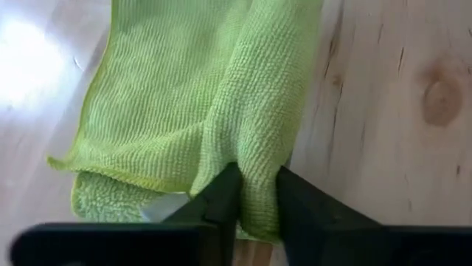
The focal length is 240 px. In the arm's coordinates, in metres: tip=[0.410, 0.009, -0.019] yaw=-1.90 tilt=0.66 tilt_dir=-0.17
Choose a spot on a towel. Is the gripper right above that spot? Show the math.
Towel: at (254, 159)
Going straight down, the gripper lands at: (259, 177)
Error right in the picture: about -0.002 m
Error up in the picture: about 0.003 m
Picture right, in the arm's axes = (cos(yaw), sin(yaw)) = (cos(-1.90), sin(-1.90)) = (-0.323, -0.946)
Picture up, in the arm's axes = (-sin(yaw), cos(yaw)) = (0.946, -0.323)
Move = error right * picture right + error up * picture up = -0.002 * (-0.323, -0.946) + 0.003 * (0.946, -0.323) = (0.003, 0.001) m
Target = tip + move = (0.410, 0.009) + (0.003, 0.001) = (0.413, 0.010) m
Length of the move = sqrt(0.003^2 + 0.001^2) = 0.003 m
Lined up (within 0.02 m)? 0.003 < 0.02, so yes
